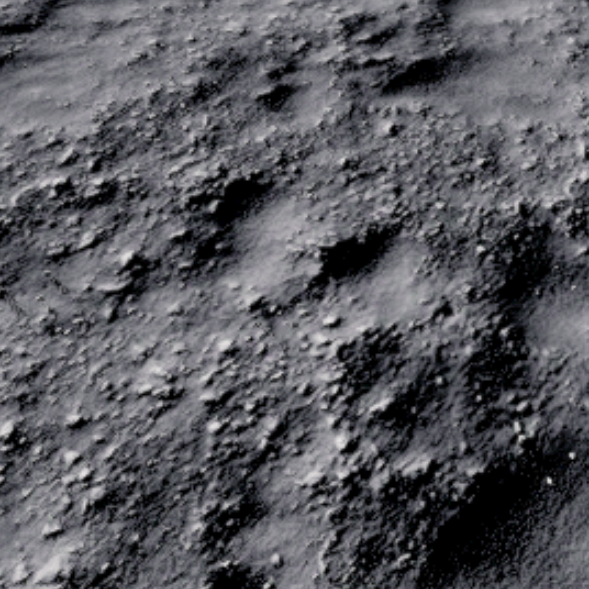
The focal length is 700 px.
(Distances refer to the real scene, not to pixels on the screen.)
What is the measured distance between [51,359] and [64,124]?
7.86ft

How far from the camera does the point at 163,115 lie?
603 centimetres

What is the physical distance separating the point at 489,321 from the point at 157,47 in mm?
4322

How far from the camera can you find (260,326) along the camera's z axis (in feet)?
14.8

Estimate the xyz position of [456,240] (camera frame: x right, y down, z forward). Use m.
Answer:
(1.16, -0.39, 4.86)

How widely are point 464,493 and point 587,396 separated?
37.9 inches

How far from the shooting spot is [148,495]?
3899 mm

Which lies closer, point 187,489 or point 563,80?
point 187,489

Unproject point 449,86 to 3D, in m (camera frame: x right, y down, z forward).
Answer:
(1.41, -1.89, 6.06)

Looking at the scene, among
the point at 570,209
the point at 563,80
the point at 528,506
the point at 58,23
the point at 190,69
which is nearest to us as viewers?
the point at 528,506

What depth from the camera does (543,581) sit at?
341 cm

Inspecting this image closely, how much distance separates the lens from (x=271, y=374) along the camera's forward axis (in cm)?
429

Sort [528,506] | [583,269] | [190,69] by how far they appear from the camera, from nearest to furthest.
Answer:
1. [528,506]
2. [583,269]
3. [190,69]

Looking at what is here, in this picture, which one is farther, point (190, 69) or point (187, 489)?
point (190, 69)

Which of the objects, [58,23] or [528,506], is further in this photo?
[58,23]

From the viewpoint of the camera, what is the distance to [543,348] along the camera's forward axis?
166 inches

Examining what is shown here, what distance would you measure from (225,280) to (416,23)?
12.4ft

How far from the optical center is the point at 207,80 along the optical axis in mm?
6343

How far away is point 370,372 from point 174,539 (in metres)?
1.35

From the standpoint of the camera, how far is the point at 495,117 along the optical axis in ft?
18.8

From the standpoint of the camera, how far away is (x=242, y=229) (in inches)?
200

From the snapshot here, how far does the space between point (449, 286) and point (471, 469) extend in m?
1.27

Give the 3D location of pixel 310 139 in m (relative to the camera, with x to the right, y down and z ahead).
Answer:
(0.16, -1.28, 5.70)
